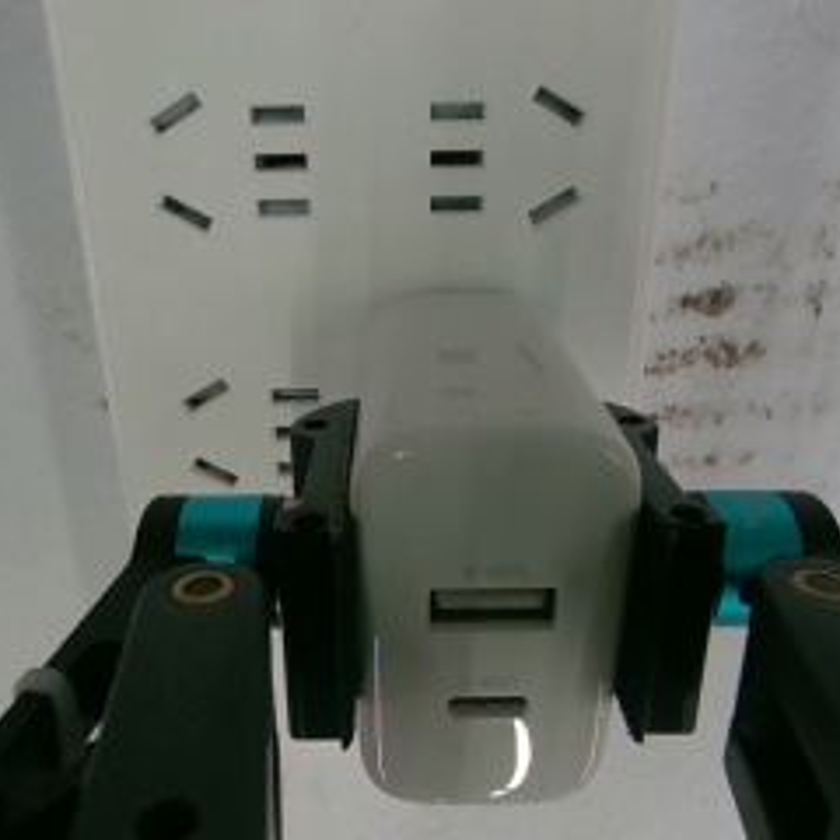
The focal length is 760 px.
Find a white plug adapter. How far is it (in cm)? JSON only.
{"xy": [495, 463], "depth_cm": 7.5}
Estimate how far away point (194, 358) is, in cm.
11.7
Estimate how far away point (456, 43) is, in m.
0.10
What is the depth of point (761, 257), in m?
0.14
